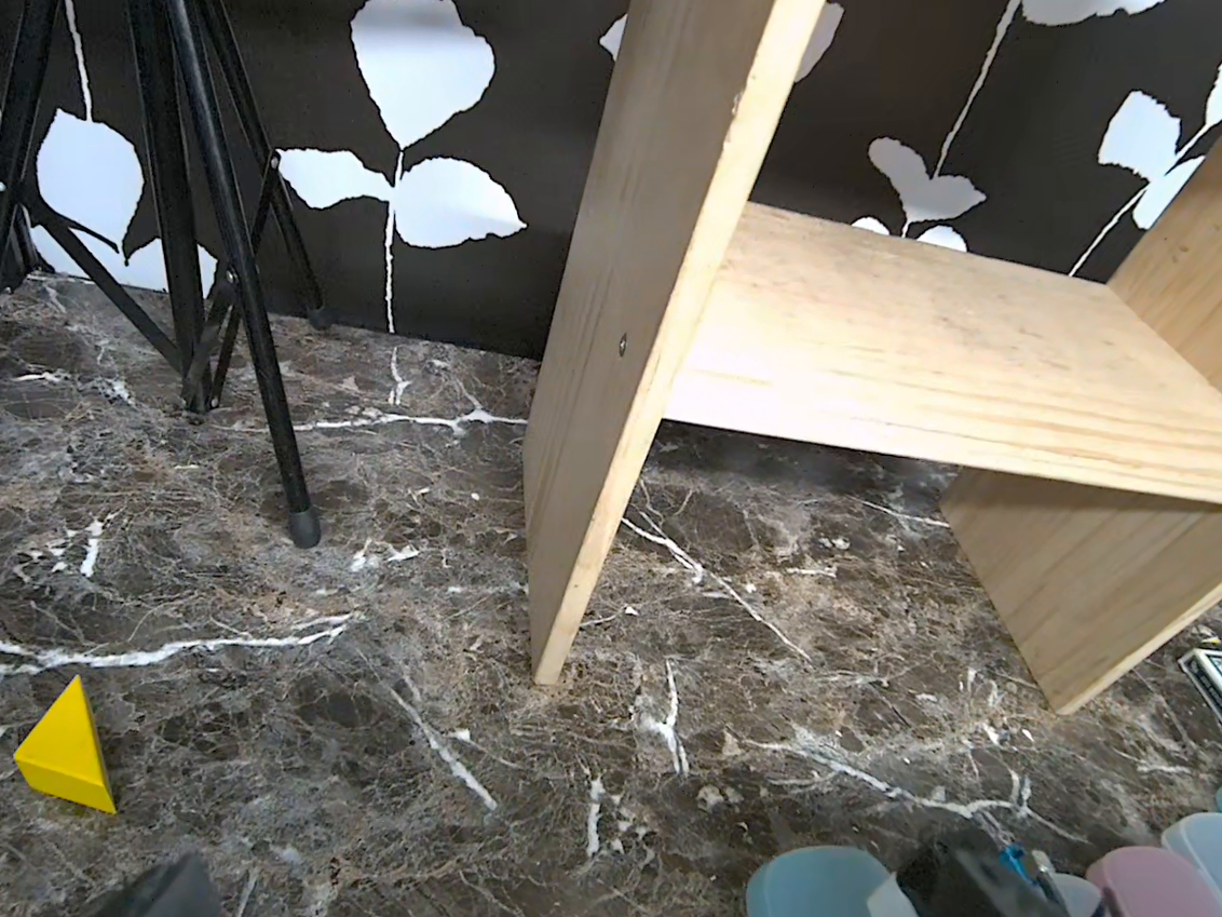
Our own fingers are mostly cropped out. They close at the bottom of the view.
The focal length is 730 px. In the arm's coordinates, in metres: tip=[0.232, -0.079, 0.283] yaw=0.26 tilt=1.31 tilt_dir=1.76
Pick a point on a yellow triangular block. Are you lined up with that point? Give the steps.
Yellow triangular block: at (60, 766)
Where the gripper would land if lowered vertically: below the picture
Gap right in the picture ~ -0.169 m
Gap up in the picture ~ 0.119 m
Picture right, in the arm's axes = (cos(yaw), sin(yaw)) = (cos(0.26), sin(0.26)) = (0.966, 0.257)
Picture up, in the arm's axes = (-sin(yaw), cos(yaw)) = (-0.257, 0.966)
Move = gap right * picture right + gap up * picture up = -0.169 * (0.966, 0.257) + 0.119 * (-0.257, 0.966) = (-0.194, 0.072) m
Target = tip + move = (0.232, -0.079) + (-0.194, 0.072) = (0.038, -0.007) m
Distance to move = sqrt((-0.194)**2 + 0.072**2) = 0.207 m
Lined up (within 0.02 m)? 0.207 >= 0.02, so no
